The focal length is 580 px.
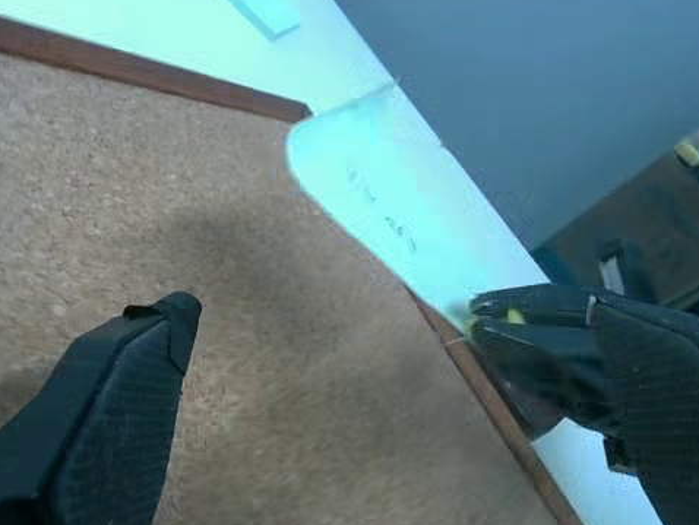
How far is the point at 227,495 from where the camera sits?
14.4cm

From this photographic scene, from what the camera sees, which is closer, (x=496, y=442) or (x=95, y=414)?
(x=95, y=414)

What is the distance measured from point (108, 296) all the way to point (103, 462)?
97 mm

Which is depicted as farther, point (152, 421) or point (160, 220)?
point (160, 220)

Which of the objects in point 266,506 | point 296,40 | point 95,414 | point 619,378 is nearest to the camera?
point 95,414

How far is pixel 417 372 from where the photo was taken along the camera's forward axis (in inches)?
9.67

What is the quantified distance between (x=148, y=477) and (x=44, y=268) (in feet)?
0.282

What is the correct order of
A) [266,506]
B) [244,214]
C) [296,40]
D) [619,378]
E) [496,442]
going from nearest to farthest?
[619,378], [266,506], [244,214], [496,442], [296,40]

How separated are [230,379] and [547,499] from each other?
0.167m

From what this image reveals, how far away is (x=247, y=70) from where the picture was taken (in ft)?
1.125

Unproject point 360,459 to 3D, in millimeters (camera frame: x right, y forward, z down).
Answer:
(4, 187, 64)

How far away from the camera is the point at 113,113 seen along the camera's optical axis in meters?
0.203

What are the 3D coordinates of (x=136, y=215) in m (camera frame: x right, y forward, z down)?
(-0.067, 0.181, -0.015)

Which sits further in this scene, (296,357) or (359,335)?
(359,335)

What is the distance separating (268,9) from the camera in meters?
0.417

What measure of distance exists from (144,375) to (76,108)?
14.5 centimetres

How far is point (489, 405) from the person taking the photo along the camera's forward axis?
0.887 feet

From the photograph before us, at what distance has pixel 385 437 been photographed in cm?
20.3

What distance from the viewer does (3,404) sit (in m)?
0.118

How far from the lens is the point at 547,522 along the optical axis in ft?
0.810

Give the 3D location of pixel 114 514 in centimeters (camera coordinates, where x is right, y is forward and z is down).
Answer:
(-2.8, 6.8, 3.0)

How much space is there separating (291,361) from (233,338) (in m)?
0.023

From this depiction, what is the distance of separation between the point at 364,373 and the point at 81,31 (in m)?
0.184
